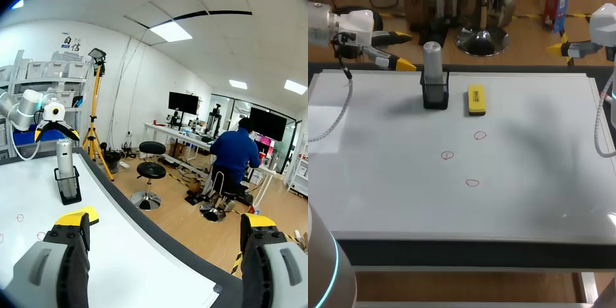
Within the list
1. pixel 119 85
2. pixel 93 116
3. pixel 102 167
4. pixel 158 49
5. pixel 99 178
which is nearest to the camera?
pixel 99 178

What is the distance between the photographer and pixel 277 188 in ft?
7.891

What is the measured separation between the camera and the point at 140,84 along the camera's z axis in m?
2.818

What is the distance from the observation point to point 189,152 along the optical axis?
127.05 inches

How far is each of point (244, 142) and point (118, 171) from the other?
1.856 meters

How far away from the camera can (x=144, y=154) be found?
2.911 m

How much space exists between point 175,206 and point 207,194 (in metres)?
0.595

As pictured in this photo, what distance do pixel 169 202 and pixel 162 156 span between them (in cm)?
143.8

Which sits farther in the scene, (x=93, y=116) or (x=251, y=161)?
(x=93, y=116)

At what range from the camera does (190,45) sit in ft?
7.069

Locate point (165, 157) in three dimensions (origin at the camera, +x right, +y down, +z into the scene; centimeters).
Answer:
(23.5, 7.0, 268.2)

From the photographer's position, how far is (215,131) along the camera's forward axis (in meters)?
3.939

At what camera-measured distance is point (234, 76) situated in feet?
9.995

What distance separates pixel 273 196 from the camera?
6.621 feet

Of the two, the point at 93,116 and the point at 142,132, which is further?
the point at 142,132

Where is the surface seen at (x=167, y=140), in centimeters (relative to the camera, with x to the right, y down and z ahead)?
(39.8, -40.1, 409.8)

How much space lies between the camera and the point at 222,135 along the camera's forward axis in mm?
1317

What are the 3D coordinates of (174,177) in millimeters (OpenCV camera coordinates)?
(351, 409, 2325)

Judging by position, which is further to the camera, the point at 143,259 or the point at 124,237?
the point at 124,237

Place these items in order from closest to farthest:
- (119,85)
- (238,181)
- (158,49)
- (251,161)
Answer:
(251,161) → (238,181) → (119,85) → (158,49)

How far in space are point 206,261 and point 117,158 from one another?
188.2 centimetres

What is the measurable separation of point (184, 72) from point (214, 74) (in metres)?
1.001

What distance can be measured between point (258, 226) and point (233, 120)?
6.018 meters
